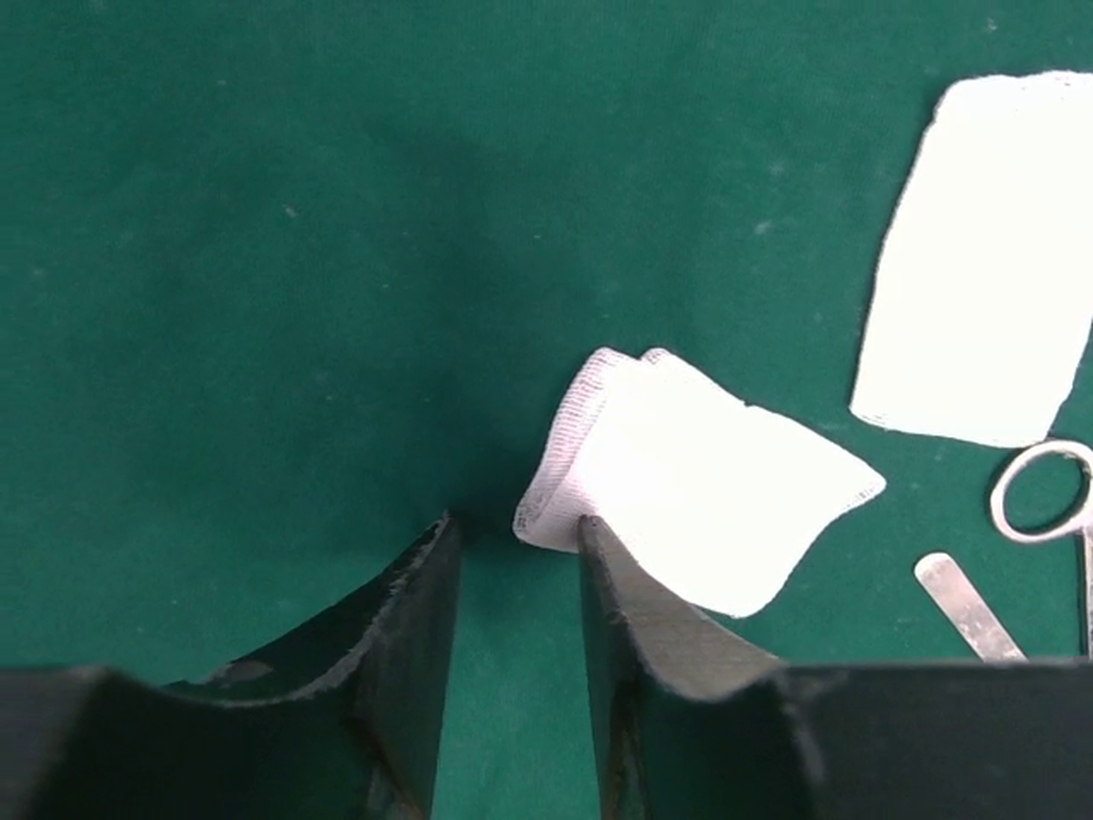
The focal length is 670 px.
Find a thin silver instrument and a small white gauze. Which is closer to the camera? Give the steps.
Thin silver instrument: pixel (943, 579), depth ≈ 16.7 cm
Small white gauze: pixel (977, 328), depth ≈ 13.9 cm
Depths: 13.9 < 16.7
Closer: small white gauze
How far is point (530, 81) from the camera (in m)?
0.112
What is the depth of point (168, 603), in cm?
15.1
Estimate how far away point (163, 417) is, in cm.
13.3
